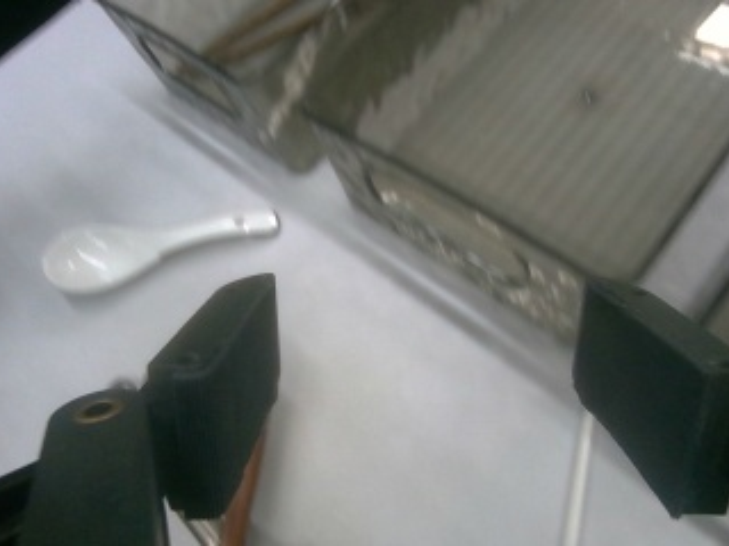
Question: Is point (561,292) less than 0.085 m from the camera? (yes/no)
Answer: No

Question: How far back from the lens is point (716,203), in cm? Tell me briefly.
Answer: The depth of point (716,203) is 15.6 cm.

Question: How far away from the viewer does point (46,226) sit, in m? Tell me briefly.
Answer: In camera coordinates, point (46,226) has a depth of 0.329 m.

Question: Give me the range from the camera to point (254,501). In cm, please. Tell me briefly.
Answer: Looking through the camera, point (254,501) is about 22.6 cm away.

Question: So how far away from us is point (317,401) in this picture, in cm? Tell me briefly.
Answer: Looking through the camera, point (317,401) is about 23.9 cm away.

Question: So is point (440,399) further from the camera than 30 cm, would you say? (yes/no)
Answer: No

